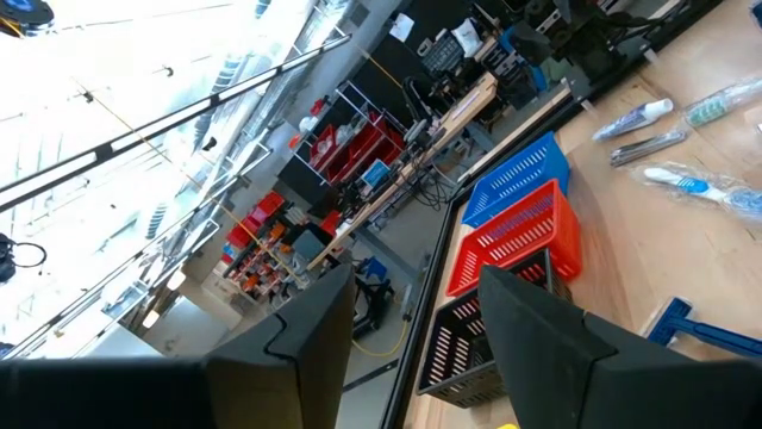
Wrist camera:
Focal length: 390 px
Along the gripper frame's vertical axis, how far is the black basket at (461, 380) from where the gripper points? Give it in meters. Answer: Down by 0.190 m.
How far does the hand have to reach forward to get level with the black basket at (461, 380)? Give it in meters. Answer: About 0.168 m.
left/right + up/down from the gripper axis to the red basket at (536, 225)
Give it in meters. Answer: Right by 0.172 m; down by 0.111 m.
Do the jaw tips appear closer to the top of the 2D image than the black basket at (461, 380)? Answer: Yes.
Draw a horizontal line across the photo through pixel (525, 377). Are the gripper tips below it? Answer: No.
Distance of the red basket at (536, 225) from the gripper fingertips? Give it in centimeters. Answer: About 39.4 cm.
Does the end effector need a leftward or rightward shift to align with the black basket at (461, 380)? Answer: Right.
